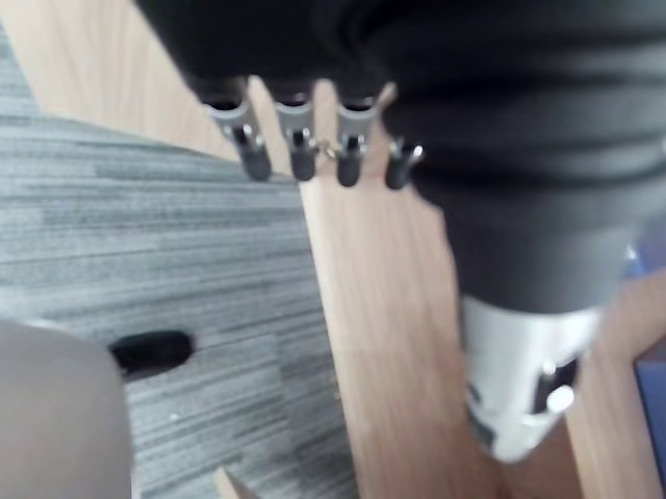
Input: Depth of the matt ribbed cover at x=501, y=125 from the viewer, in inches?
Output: 1.3 inches.
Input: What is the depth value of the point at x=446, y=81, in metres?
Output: 0.038 metres.
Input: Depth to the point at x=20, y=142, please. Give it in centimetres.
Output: 47.2 centimetres.
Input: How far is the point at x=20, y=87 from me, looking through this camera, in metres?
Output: 0.485 metres.
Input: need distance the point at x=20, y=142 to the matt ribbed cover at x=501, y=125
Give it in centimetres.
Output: 68.5 centimetres.
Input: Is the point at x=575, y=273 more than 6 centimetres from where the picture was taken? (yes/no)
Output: No.
